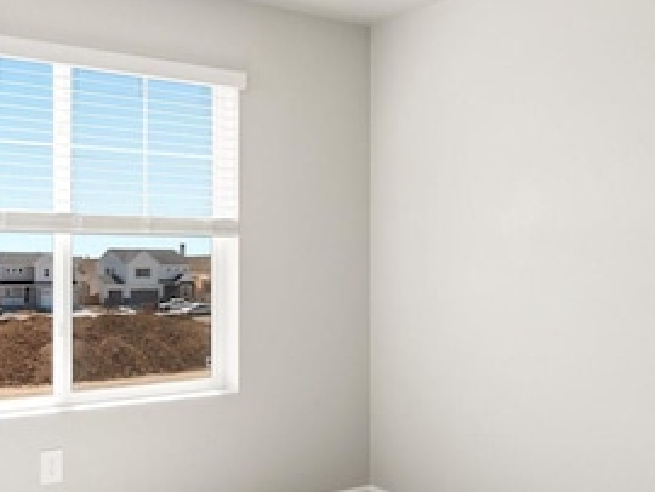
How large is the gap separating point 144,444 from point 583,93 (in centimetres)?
232

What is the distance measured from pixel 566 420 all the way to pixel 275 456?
141 centimetres

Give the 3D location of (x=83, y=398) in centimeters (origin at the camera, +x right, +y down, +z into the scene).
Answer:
(-104, 65, 348)

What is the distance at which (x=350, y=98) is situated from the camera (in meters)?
4.21

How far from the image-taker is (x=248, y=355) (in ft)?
12.7

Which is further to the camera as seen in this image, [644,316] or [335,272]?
[335,272]

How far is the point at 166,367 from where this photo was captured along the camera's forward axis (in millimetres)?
3819

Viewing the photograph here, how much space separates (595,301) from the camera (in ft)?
10.4

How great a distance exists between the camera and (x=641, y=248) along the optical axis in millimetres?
2993

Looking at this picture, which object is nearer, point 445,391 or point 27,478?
point 27,478

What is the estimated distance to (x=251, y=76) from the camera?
3864 millimetres

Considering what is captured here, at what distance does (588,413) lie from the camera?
3.17m

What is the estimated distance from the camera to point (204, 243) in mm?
3894

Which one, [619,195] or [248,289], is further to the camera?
[248,289]

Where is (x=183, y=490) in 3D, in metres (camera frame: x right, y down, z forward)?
(-0.64, 1.09, 3.65)

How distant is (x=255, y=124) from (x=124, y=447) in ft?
5.15

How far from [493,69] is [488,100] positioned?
0.44ft

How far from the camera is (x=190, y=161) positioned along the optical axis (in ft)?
12.4

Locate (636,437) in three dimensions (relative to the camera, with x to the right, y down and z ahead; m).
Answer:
(1.12, 0.70, 3.00)

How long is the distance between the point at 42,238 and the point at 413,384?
1848 millimetres

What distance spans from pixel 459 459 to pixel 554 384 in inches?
26.6
